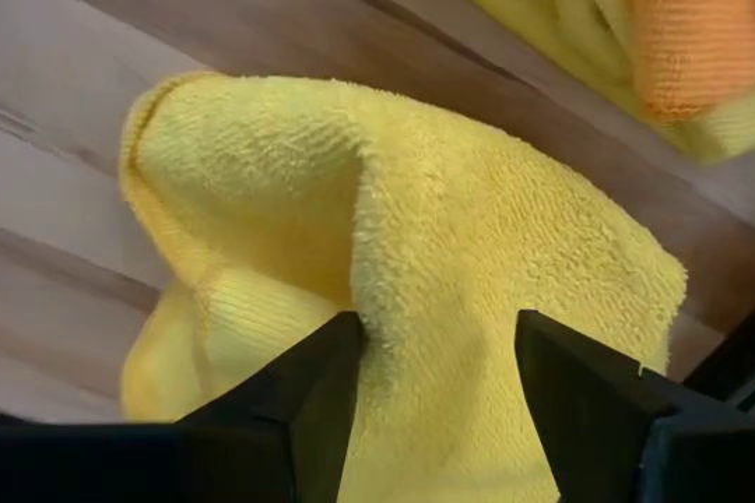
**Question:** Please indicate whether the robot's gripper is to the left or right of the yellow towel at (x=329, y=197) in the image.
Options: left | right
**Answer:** right

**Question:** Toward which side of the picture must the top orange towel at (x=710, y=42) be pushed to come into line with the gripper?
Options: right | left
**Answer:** left

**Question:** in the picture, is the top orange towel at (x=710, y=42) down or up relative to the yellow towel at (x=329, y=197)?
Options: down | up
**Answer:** up

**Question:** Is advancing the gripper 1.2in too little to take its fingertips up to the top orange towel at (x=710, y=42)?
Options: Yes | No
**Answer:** No

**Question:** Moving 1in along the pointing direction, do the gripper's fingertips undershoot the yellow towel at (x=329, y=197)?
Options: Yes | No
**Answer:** No

